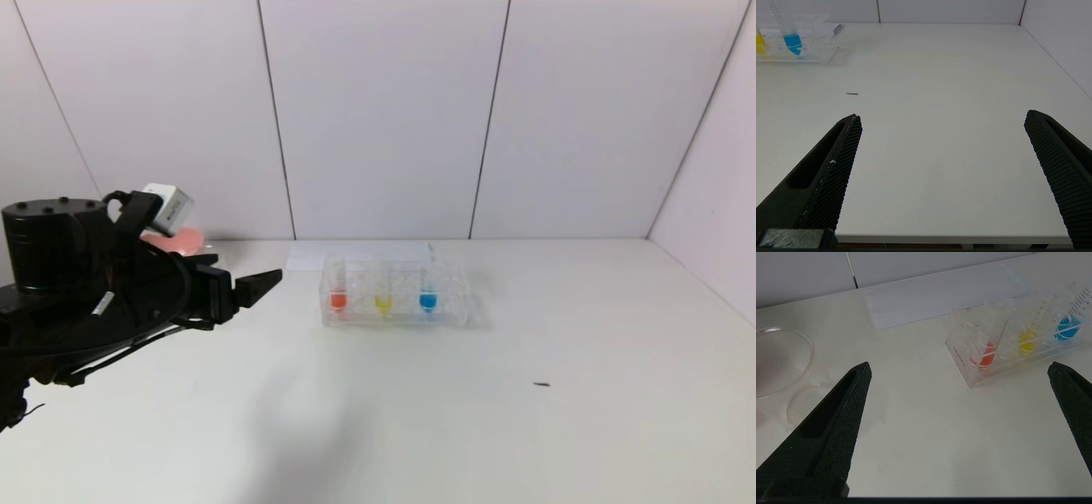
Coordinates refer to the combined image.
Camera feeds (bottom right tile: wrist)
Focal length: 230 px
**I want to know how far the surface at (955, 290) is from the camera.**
0.420 metres.

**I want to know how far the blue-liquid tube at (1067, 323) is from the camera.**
0.299 metres.

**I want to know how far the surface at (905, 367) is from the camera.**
0.336 metres.

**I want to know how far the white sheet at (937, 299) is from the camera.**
0.407 metres.

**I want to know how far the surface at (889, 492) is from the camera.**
0.252 metres.

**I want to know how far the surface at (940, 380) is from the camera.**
0.325 metres.

